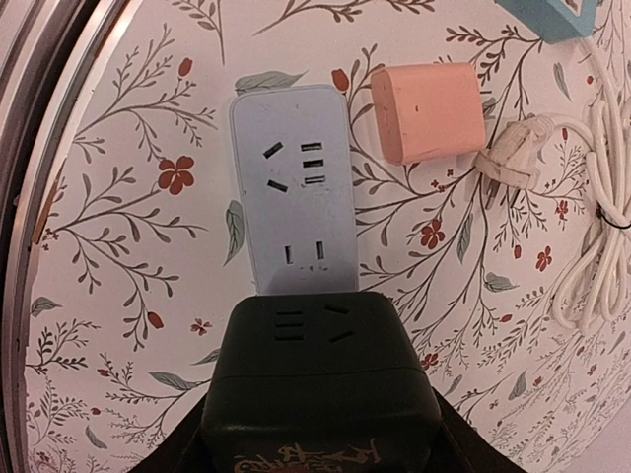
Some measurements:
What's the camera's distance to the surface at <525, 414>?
249 mm
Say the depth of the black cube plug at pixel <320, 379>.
74 mm
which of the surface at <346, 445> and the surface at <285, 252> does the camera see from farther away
the surface at <285, 252>
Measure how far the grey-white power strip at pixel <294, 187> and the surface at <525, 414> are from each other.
309 mm
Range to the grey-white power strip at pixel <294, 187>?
126 mm
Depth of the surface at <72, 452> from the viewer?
188 mm
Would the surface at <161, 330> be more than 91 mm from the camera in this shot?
yes
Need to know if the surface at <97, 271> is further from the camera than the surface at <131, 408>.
no
